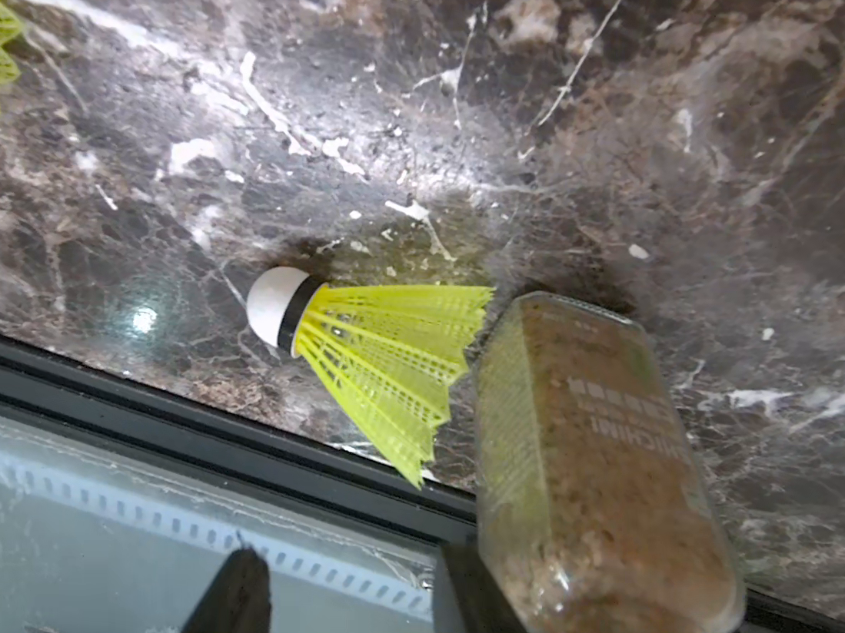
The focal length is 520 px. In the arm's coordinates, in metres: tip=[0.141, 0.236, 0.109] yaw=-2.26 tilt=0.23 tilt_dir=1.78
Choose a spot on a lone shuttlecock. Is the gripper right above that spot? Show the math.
Lone shuttlecock: pixel (367, 356)
Spot straight below the gripper: (399, 246)
Gap right in the image ≈ -0.006 m
Gap up in the image ≈ -0.016 m
Image right, in the arm's axes = (cos(yaw), sin(yaw)) = (cos(-2.26), sin(-2.26)) = (-0.636, -0.772)
Image up, in the arm's axes = (-sin(yaw), cos(yaw)) = (0.772, -0.636)
Move = gap right * image right + gap up * image up = -0.006 * (-0.636, -0.772) + (-0.016) * (0.772, -0.636) = (-0.009, 0.015) m
New position = tip + move = (0.141, 0.236) + (-0.009, 0.015) = (0.132, 0.251) m
Distance to move = sqrt((-0.009)^2 + 0.015^2) = 0.017 m
Lined up (within 0.02 m)? 0.017 < 0.02, so yes
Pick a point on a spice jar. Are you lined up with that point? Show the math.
Spice jar: pixel (592, 483)
Spot straight below the gripper: (399, 246)
Gap right in the image ≈ 0.053 m
Gap up in the image ≈ -0.015 m
Image right, in the arm's axes = (cos(yaw), sin(yaw)) = (cos(-2.26), sin(-2.26)) = (-0.636, -0.772)
Image up, in the arm's axes = (-sin(yaw), cos(yaw)) = (0.772, -0.636)
Move = gap right * image right + gap up * image up = 0.053 * (-0.636, -0.772) + (-0.015) * (0.772, -0.636) = (-0.045, -0.031) m
New position = tip + move = (0.141, 0.236) + (-0.045, -0.031) = (0.096, 0.205) m
Distance to move = sqrt((-0.045)^2 + (-0.031)^2) = 0.055 m
Lined up (within 0.02 m)? 0.055 >= 0.02, so no
